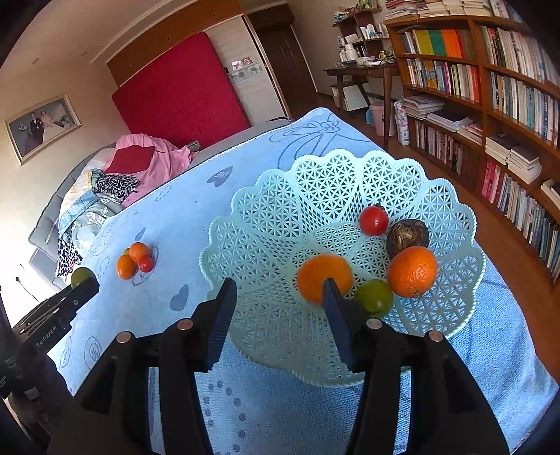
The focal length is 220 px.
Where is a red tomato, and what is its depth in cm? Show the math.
Pixel: (373, 219)
Endpoints: (373, 205), (373, 236)
Apparent span = 236 − 205 = 31 px
True span ≈ 2.8 cm
Depth = focal length × true span / apparent span = 220 × 2.8 / 31 = 19.9 cm
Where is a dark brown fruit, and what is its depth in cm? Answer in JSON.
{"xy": [408, 237], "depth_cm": 14.8}
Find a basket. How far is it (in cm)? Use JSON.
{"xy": [280, 216], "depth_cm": 22.5}
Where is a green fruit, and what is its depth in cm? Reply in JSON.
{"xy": [373, 297], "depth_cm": 12.9}
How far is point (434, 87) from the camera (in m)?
0.912
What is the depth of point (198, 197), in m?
0.396
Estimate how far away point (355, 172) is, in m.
0.216
